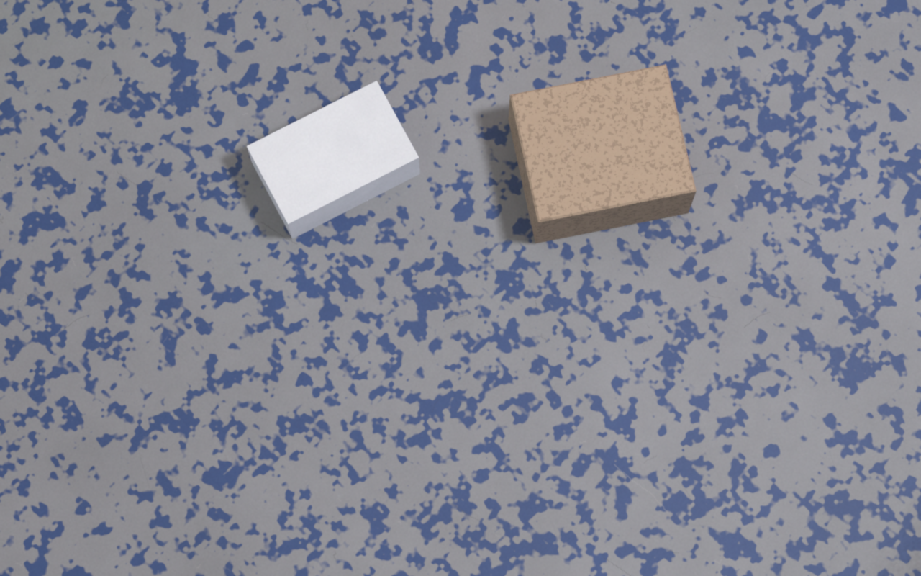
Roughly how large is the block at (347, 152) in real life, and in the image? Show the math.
Physical size ≈ 6.1 cm
Opposite edges: (269, 192), (401, 125)
Size in the image = sqrt((401 - 269)^2 + (192 - 125)^2) = 148 px
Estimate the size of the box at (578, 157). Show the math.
Physical size ≈ 6.8 cm
Opposite edges: (519, 169), (683, 137)
Size in the image = sqrt((683 - 519)^2 + (169 - 137)^2) = 167 px
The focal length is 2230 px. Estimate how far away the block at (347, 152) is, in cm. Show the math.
Distance from the camera = focal length * physical size / size in the image = 2230 * 6.1 / 148 = 91.9 cm
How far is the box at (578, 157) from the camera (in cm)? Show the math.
Distance from the camera = focal length * physical size / size in the image = 2230 * 6.8 / 167 = 90.8 cm
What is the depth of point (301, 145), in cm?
92.4
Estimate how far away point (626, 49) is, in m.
0.959
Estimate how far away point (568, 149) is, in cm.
91.2
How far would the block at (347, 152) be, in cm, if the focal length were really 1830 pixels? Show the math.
Distance from the camera = focal length * physical size / size in the image = 1830 * 6.1 / 148 = 75.4 cm
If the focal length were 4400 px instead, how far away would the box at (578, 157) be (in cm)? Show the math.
Distance from the camera = focal length * physical size / size in the image = 4400 * 6.8 / 167 = 179.2 cm
